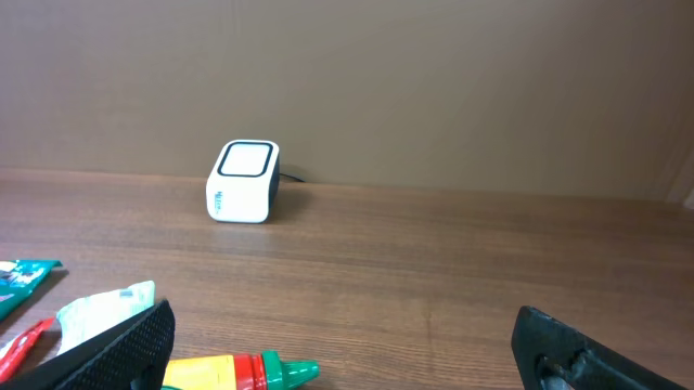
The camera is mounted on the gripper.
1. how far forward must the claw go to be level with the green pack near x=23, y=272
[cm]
Approximately 22.8 cm
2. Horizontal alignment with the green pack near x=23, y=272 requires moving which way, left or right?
Left
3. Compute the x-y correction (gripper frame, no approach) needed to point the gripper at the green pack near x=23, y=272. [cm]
34.2 cm left, 15.9 cm down
